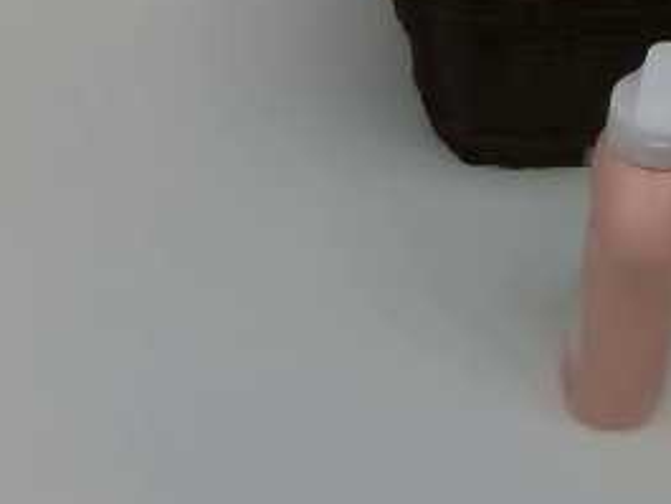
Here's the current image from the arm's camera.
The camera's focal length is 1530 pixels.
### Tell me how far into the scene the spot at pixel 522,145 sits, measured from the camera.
About 0.537 m.

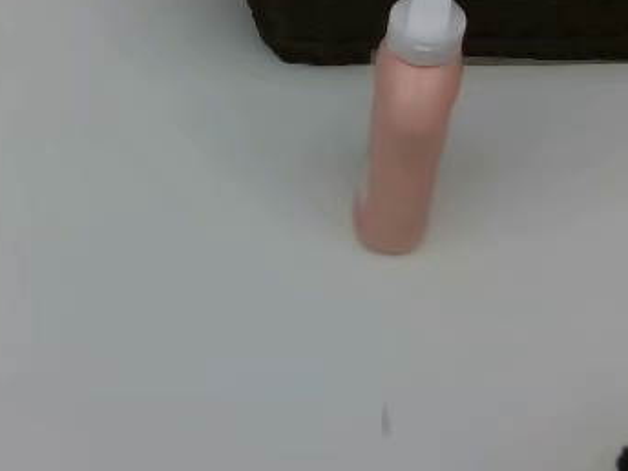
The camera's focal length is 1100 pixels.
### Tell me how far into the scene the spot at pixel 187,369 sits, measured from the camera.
About 0.427 m.

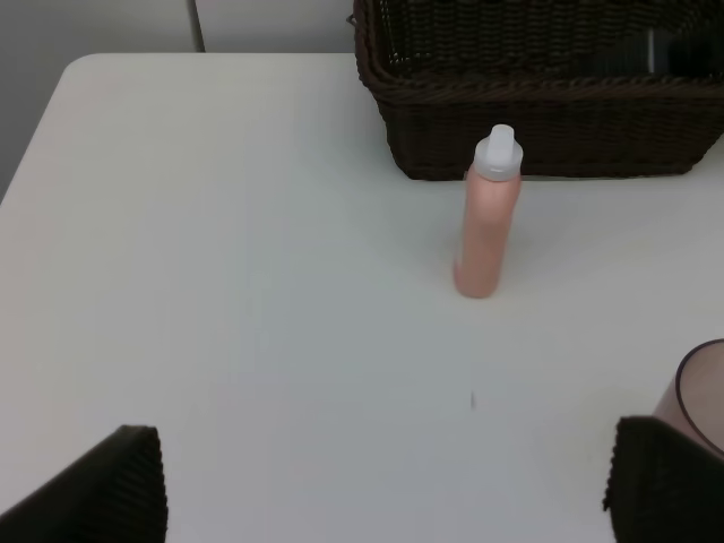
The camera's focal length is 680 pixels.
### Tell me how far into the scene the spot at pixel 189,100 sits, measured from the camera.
About 0.611 m.

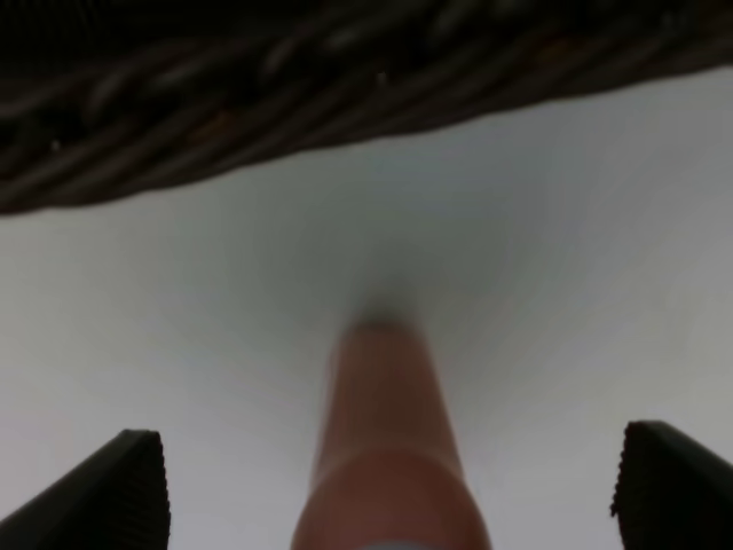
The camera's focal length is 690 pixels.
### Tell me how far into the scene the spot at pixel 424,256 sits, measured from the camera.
About 0.183 m.

